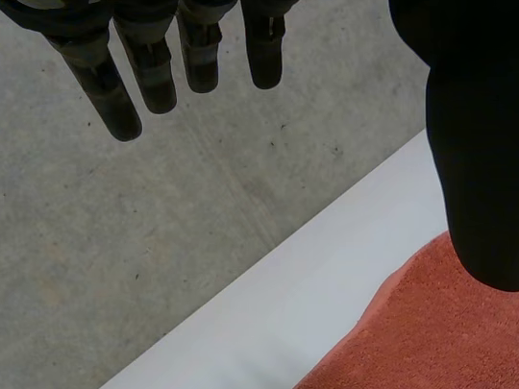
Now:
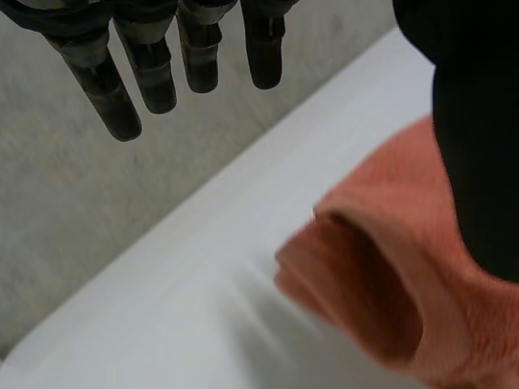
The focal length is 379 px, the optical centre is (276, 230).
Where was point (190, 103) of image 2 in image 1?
[198, 219]
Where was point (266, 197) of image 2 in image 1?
[282, 323]
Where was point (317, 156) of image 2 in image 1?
[334, 280]
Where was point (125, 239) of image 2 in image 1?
[114, 362]
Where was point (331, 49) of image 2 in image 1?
[333, 174]
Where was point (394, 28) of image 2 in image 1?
[389, 158]
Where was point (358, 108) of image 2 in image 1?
[369, 232]
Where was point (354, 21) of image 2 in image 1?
[353, 151]
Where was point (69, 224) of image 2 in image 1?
[55, 344]
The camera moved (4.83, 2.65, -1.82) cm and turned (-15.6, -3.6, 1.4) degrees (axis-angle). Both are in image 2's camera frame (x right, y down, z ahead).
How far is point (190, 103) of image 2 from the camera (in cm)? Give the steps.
Same point in image 1: (198, 219)
Lens distortion: small
With the camera's turn undone = (198, 219) rotated by (15.6, 3.6, -1.4) degrees = (218, 115)
Shift in x = 218 - 190 = 28 px
Pixels from centre = 218 - 276 = -58 px
Depth = (focal length * move right - pixels from centre * move ahead) / shift = (379 * 4.83 - (-58) * (-1.82)) / 28 = (1830.57 - 105.56) / 28 = 1725.01 / 28 = 61.6 cm
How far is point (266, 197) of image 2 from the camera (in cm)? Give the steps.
Same point in image 1: (282, 323)
Lens distortion: small
With the camera's turn undone = (282, 323) rotated by (15.6, 3.6, -1.4) degrees = (306, 218)
Shift in x = 306 - 266 = 40 px
Pixels from centre = 306 - 276 = 30 px
Depth = (focal length * move right - pixels from centre * move ahead) / shift = (379 * 4.83 - 30 * (-1.82)) / 40 = (1830.57 - (-54.6)) / 40 = 1885.17 / 40 = 47.1 cm
